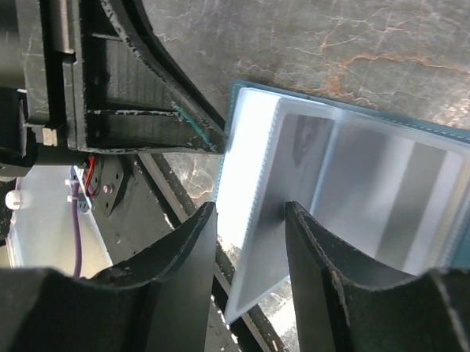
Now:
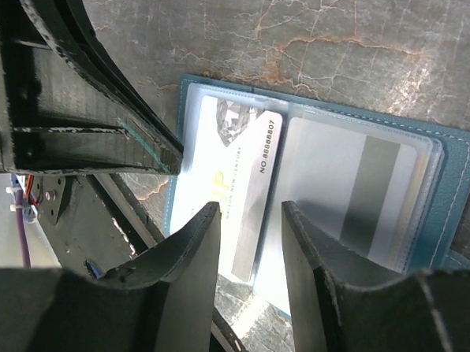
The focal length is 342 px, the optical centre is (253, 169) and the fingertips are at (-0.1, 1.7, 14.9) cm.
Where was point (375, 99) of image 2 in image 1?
[434, 115]
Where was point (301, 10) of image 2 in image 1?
[367, 30]
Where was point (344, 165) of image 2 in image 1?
[390, 168]
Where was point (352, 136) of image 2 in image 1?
[401, 142]
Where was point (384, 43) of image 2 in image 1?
[446, 64]
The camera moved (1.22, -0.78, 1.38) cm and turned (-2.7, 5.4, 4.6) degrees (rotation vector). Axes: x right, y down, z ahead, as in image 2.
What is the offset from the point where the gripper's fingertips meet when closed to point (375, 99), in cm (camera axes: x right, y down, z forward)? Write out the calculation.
In image 1: (434, 115)
Lens distortion: small
Corrected for the turn = (434, 115) rotated by (2.7, -5.4, -4.6) degrees = (391, 88)
Shift in x = 391 - 375 = 16 px
Pixels from centre = 391 - 253 = 138 px
Depth = (focal length * move right - pixels from centre * move ahead) / shift = (342 * 1.22 - 138 * 1.38) / 16 = (417.24 - 190.44) / 16 = 226.8 / 16 = 14.2 cm
Right of the camera = (x - centre x) * depth / focal length = (375 - 253) * 14.2 / 342 = 5.1 cm
Down from the camera = (y - centre y) * depth / focal length = (99 - 169) * 14.2 / 342 = -2.9 cm
Offset = (right, down, depth) - fingertips = (5.1, -2.9, 14.2) - (-0.1, 1.7, 14.9) = (5.2, -4.6, -0.7) cm
Between the fingers? no
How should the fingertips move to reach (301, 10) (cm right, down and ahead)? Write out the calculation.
In image 1: (367, 30)
Lens distortion: small
Corrected for the turn = (367, 30) rotated by (2.7, -5.4, -4.6) degrees = (322, 7)
Shift in x = 322 - 301 = 21 px
Pixels from centre = 322 - 253 = 69 px
Depth = (focal length * move right - pixels from centre * move ahead) / shift = (342 * 1.22 - 69 * 1.38) / 21 = (417.24 - 95.22) / 21 = 322.02 / 21 = 15.3 cm
Right of the camera = (x - centre x) * depth / focal length = (301 - 253) * 15.3 / 342 = 2.1 cm
Down from the camera = (y - centre y) * depth / focal length = (10 - 169) * 15.3 / 342 = -7.1 cm
Offset = (right, down, depth) - fingertips = (2.1, -7.1, 15.3) - (-0.1, 1.7, 14.9) = (2.2, -8.8, 0.4) cm
Between the fingers? no
